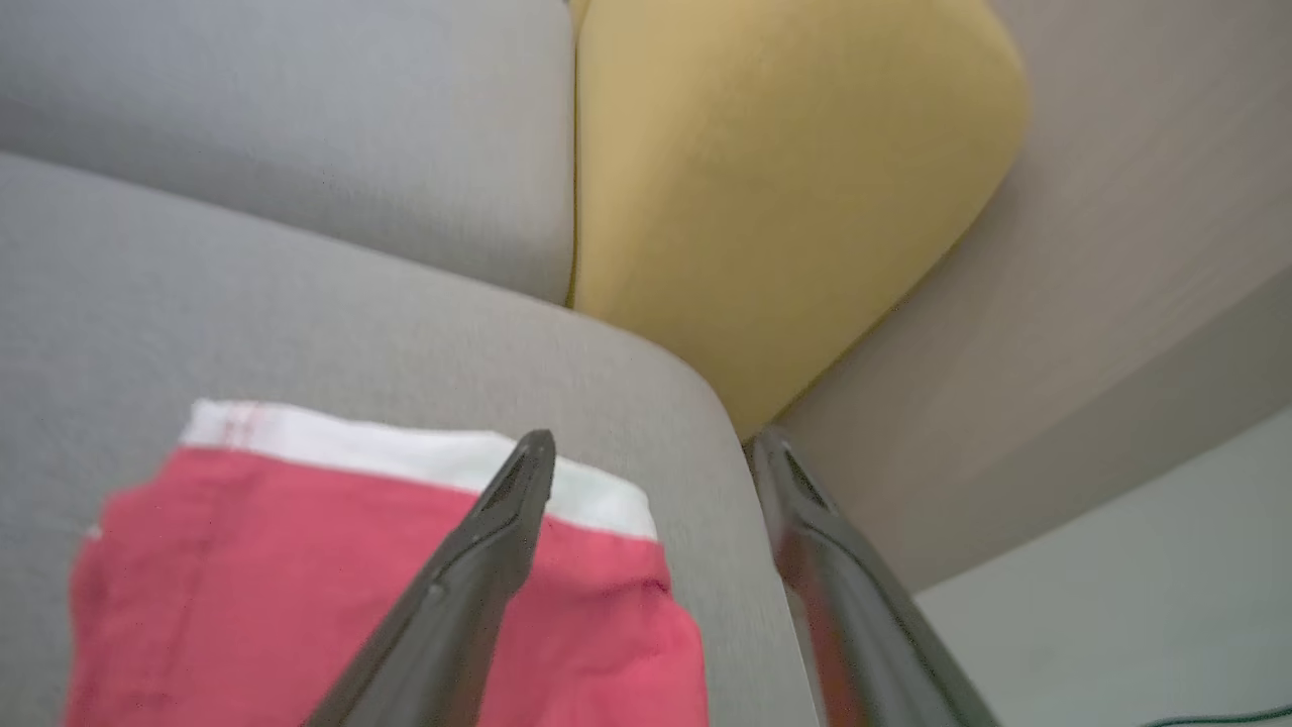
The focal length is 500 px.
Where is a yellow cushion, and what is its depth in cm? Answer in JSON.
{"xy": [800, 127], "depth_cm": 37.2}
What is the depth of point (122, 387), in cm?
20.6
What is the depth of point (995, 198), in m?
0.461
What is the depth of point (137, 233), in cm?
26.7
